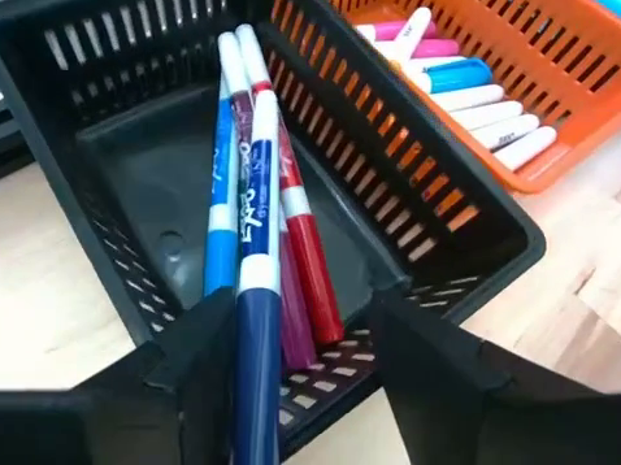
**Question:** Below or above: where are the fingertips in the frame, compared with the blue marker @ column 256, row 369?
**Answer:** above

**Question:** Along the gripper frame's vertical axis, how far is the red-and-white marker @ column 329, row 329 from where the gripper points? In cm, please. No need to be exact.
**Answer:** down 2 cm

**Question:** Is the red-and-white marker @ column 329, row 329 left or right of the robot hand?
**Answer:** right

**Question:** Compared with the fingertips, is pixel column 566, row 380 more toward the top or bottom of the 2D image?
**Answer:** bottom

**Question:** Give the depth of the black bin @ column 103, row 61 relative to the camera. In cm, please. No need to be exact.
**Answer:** 17 cm

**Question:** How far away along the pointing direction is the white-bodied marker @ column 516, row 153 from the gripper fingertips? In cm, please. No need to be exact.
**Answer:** 10 cm

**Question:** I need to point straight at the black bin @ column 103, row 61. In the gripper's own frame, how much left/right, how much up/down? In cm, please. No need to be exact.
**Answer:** left 8 cm, up 6 cm

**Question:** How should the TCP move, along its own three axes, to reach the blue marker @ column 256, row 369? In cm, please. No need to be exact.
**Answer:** left 1 cm, down 1 cm, back 2 cm

